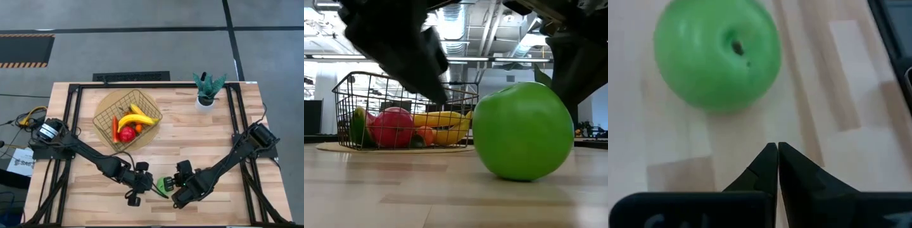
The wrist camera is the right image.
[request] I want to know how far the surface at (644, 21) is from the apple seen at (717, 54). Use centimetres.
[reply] 12 cm
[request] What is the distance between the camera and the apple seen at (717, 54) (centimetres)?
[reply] 10 cm
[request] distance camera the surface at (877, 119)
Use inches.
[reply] 7 in
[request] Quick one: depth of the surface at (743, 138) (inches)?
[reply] 6 in
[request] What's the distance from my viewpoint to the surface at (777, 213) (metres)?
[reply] 0.15 m
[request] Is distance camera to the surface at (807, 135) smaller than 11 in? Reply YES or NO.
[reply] YES
